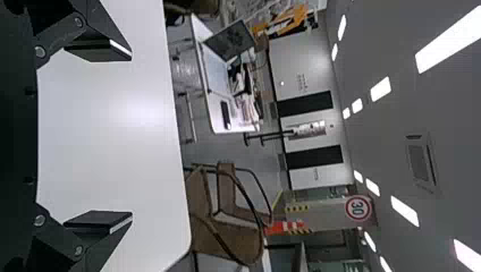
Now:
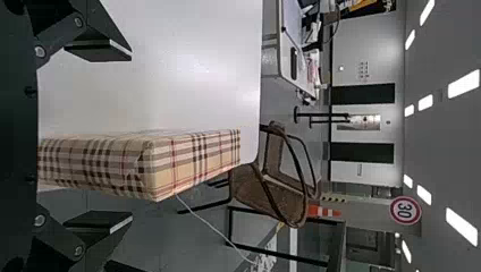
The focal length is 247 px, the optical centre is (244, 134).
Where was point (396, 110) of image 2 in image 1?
[336, 114]
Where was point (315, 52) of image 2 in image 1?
[246, 96]
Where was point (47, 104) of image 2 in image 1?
out of view
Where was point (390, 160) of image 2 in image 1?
[340, 160]
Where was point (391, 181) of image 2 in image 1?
[345, 179]
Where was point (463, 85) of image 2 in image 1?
[380, 90]
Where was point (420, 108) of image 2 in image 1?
[354, 110]
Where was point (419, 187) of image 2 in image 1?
[367, 181]
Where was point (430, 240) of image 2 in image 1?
[385, 228]
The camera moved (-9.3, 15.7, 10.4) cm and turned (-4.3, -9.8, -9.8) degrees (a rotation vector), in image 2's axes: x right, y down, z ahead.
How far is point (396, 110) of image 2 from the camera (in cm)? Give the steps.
Match in image 1: (336, 114)
Lens distortion: small
Corrected for the turn = (336, 114) rotated by (4.3, 9.8, 9.8) degrees = (393, 114)
Shift in y = 114 - 110 = 4 px, too small to triangulate
Depth ≈ 897.6 cm
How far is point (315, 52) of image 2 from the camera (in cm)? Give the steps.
Match in image 1: (246, 96)
Lens distortion: small
Corrected for the turn = (246, 96) rotated by (4.3, 9.8, 9.8) degrees = (297, 81)
Shift in y = 81 - 52 = 29 px
Pixels from centre = 81 - 134 = -53 px
Depth = (focal length · move down - pixels from centre · move ahead) / shift = (247 · 15.7 - (-53) · 10.4) / 29 = (3877.9 - (-551.2)) / 29 = 4429.1 / 29 = 152.7 cm
